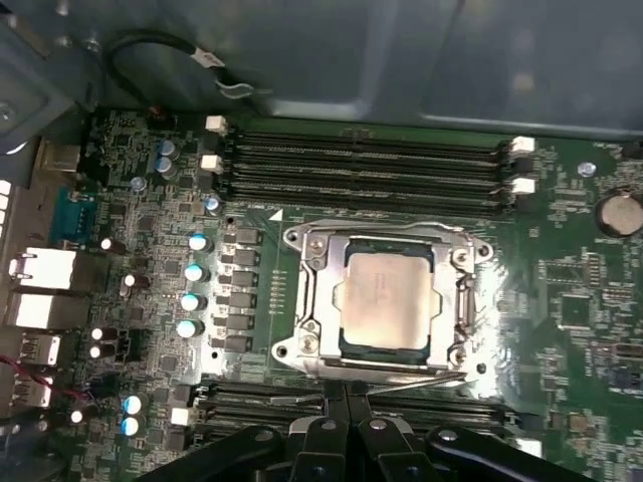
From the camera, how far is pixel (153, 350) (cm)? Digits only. 19.0
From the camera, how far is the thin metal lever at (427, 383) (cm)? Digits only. 18.4
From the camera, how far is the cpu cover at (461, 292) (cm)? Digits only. 18.7
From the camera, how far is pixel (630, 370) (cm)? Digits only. 18.4
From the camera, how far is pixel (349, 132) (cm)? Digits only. 20.6
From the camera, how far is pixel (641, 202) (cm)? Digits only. 19.8
